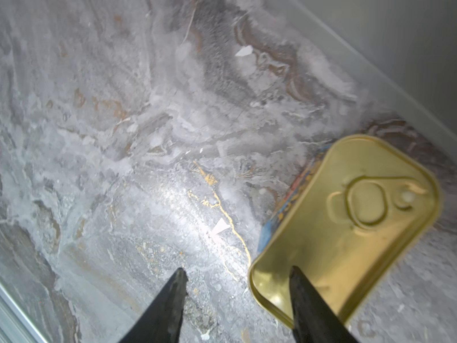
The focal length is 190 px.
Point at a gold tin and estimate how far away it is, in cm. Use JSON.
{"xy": [365, 207], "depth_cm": 9.5}
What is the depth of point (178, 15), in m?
0.154
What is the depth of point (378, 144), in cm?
9.2
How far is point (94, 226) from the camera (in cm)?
18.2
